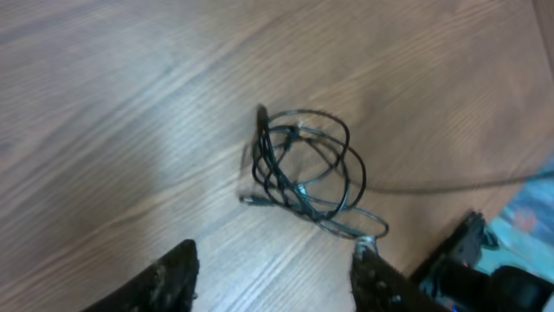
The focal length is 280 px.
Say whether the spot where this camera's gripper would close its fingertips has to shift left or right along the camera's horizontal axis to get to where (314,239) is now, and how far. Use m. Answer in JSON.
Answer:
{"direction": "right", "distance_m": 0.056}

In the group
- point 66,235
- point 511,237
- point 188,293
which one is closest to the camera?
point 188,293

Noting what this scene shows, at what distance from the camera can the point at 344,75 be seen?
435 mm

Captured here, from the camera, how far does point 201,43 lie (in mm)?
349

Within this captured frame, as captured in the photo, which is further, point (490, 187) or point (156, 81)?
point (490, 187)

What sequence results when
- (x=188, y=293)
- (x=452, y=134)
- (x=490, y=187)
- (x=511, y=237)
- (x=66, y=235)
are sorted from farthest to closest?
(x=511, y=237)
(x=490, y=187)
(x=452, y=134)
(x=66, y=235)
(x=188, y=293)

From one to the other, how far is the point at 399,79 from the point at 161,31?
14.86 inches

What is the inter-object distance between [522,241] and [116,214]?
4.250 ft

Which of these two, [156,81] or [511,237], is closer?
[156,81]

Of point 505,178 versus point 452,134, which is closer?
point 452,134

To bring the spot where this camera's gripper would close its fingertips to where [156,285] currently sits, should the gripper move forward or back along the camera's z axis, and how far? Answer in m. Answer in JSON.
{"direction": "back", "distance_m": 0.031}

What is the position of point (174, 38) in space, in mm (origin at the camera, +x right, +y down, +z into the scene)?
(-125, -142, 337)

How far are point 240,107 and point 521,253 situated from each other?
1233 millimetres

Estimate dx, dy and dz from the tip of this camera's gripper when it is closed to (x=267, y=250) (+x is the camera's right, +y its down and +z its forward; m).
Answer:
(-0.015, 0.097, 0.297)

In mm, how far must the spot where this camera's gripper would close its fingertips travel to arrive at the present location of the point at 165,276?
38

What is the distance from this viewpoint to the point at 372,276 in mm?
74

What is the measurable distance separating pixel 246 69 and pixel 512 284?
46.0cm

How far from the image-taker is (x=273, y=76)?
0.389m

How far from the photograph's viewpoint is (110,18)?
1.017ft

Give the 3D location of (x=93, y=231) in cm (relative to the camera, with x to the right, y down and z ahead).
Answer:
(-20.6, 8.4, 30.9)

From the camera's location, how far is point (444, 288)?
1.463ft

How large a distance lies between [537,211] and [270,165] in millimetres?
1028

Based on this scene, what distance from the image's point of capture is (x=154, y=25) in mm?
328

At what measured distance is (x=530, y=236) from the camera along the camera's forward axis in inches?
38.41

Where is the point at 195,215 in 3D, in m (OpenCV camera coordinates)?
(-0.104, 0.074, 0.353)

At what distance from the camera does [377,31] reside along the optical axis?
459 mm

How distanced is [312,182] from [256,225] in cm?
10.3
